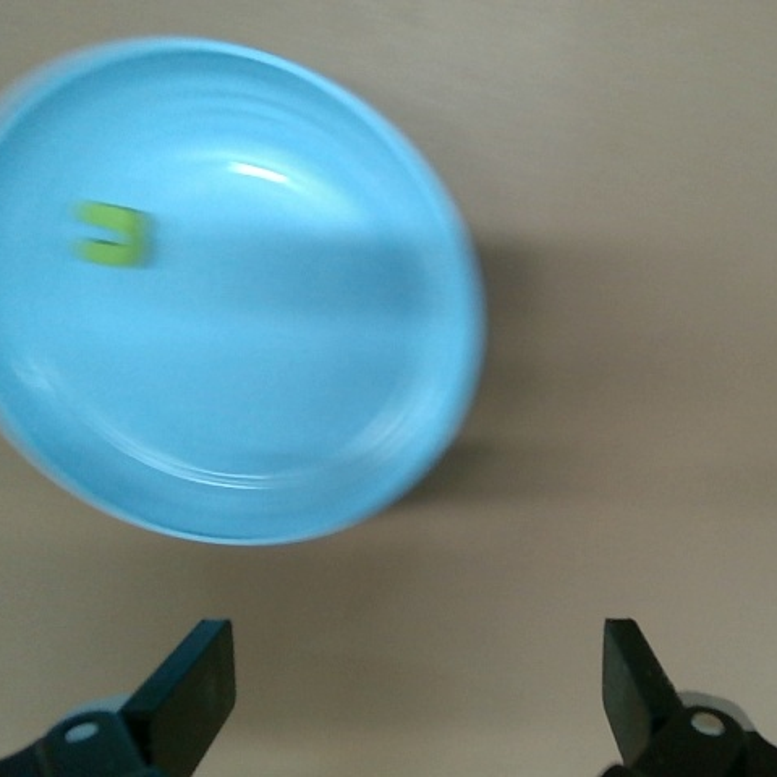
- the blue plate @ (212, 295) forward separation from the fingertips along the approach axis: 0.10 m
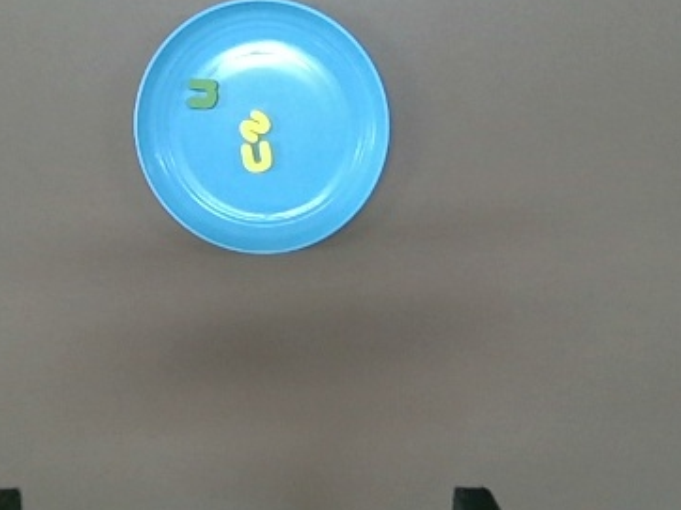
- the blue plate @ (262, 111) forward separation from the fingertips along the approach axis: 0.43 m
